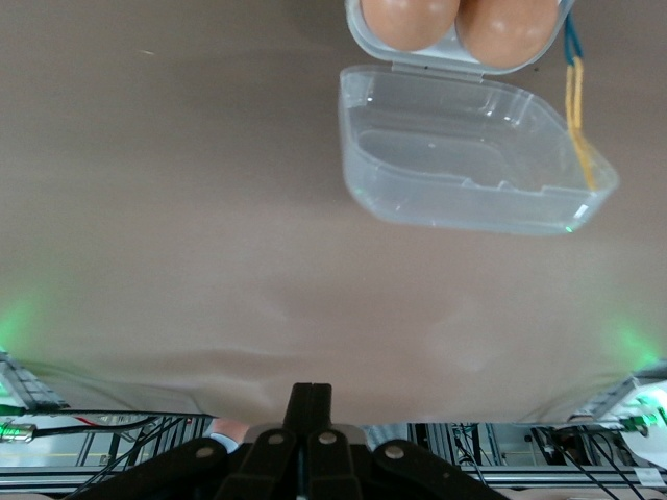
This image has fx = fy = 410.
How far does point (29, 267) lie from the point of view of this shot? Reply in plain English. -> It's about 14.1 inches away.
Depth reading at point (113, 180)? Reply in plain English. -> I'd say 11.4 inches.
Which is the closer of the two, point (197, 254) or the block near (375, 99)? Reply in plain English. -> This photo doesn't show any block.
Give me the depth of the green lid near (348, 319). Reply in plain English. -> I don't see a green lid.
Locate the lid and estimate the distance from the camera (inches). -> (468, 156), 8.0 inches
